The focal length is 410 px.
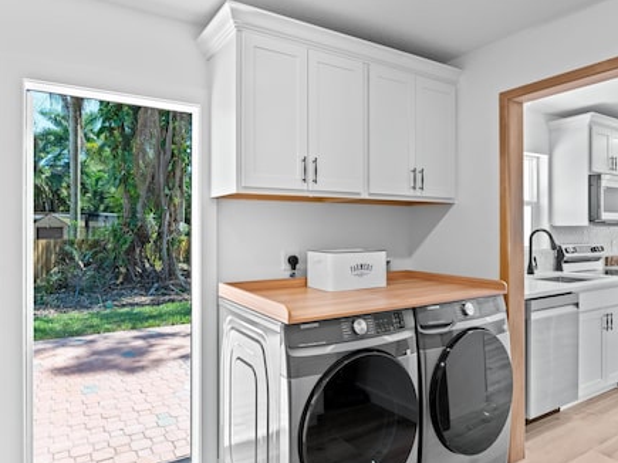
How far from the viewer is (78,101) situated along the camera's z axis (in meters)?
2.04

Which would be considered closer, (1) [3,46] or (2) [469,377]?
(1) [3,46]

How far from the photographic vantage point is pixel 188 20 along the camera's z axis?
213cm

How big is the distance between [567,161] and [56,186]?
13.8 feet

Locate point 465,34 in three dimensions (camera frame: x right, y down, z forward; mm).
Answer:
(895, -1140, 2461)

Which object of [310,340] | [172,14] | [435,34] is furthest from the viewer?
[435,34]

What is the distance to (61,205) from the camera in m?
2.00

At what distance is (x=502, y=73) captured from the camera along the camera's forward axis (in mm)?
2535

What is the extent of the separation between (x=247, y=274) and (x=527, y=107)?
3050 mm

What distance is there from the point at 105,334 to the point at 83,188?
0.81 meters

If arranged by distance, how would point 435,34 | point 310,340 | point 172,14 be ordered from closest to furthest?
point 310,340 < point 172,14 < point 435,34

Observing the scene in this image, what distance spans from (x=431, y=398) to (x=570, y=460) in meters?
1.22

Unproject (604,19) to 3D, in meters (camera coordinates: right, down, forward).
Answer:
(1.42, -1.03, 2.11)

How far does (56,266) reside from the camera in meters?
1.99

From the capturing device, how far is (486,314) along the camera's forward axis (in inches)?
90.1

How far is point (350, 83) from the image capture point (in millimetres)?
2287

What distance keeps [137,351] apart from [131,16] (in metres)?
1.80

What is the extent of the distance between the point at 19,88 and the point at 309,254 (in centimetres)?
165

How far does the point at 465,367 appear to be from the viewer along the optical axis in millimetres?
2141

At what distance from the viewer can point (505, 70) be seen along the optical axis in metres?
2.52

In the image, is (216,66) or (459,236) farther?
(459,236)

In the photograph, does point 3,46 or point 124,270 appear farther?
point 124,270

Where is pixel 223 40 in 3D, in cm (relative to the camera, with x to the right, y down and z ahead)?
(-43, -95, 202)
